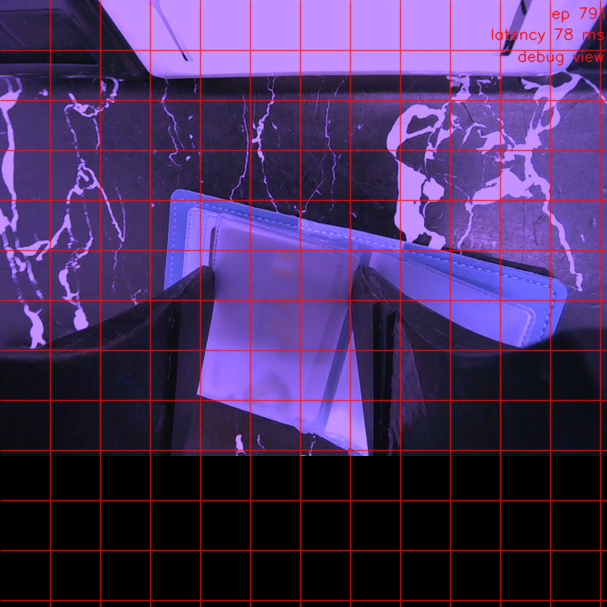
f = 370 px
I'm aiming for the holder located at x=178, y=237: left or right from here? Left
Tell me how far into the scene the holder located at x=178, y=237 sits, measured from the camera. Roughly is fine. 167 mm
